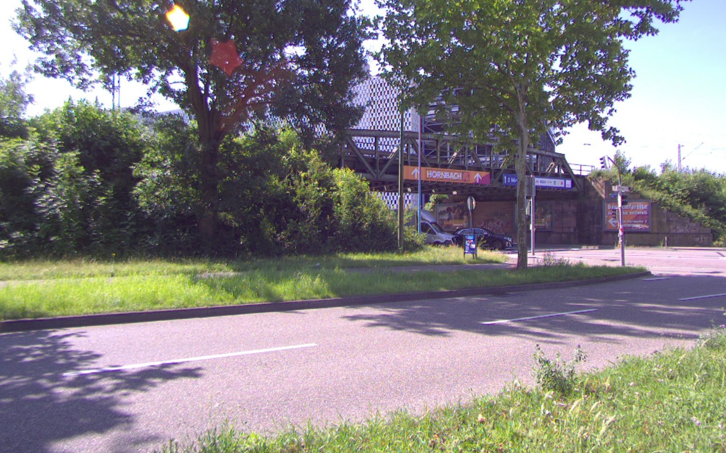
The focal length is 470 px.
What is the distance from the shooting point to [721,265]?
63.6 ft

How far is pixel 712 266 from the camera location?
1904 centimetres

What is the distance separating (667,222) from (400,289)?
136 feet

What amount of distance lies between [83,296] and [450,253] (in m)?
16.4

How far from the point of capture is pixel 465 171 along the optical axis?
3873 cm

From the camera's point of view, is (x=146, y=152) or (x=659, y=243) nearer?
(x=146, y=152)

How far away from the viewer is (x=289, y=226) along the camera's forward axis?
22314mm

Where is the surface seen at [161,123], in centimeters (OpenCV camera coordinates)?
(-856, -419, 1963)

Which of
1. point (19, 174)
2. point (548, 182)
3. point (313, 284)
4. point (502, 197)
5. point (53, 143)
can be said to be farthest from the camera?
point (502, 197)

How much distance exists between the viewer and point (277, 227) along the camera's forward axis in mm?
22716

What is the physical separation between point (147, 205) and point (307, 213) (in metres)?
7.63

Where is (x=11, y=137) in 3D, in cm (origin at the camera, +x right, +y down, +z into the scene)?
(-1576, -386, 2071)

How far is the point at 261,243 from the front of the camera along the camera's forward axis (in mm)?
21441

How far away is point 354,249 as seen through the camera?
23.0 metres

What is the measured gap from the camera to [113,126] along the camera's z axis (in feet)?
75.5

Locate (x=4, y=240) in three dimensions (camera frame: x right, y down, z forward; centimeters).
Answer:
(-1342, 49, 1739)

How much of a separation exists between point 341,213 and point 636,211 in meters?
33.2

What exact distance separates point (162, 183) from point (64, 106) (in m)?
7.61

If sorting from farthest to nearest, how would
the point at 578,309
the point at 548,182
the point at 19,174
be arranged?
1. the point at 548,182
2. the point at 19,174
3. the point at 578,309

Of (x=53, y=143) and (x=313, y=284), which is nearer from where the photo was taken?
(x=313, y=284)

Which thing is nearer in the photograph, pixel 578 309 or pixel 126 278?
pixel 578 309

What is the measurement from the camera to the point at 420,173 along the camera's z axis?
120 feet

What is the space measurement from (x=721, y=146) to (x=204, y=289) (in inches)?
2412
